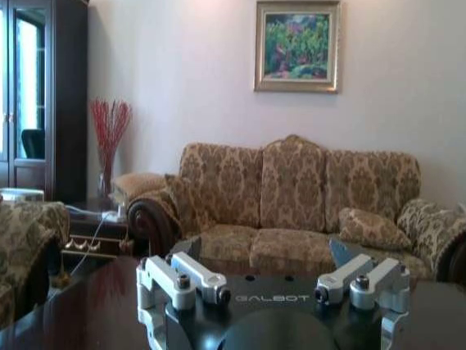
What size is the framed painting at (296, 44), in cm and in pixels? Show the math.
Actual size ≈ 79.1 cm
Opposite edges: (256, 44), (338, 46)
Size in the image = √((338 − 256)² + (46 − 44)²) = 82 px
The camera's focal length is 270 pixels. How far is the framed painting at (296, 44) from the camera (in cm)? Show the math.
Depth = focal length × actual size ÷ size in the image = 270 × 79.1 ÷ 82 = 260.5 cm
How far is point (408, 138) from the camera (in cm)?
247.0
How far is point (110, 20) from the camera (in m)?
2.850
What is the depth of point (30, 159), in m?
2.536
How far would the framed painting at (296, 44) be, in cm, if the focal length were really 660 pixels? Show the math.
Depth = focal length × actual size ÷ size in the image = 660 × 79.1 ÷ 82 = 636.7 cm
